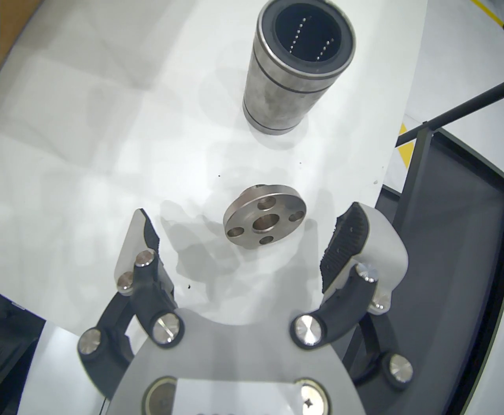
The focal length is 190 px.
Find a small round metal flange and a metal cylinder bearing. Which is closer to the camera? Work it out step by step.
Small round metal flange: at (262, 223), depth ≈ 11.7 cm
Metal cylinder bearing: at (296, 65), depth ≈ 8.5 cm
Comparison: 8.5 < 11.7
Closer: metal cylinder bearing
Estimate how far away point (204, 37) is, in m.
0.153
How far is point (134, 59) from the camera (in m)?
0.146
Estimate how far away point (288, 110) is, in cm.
11.7
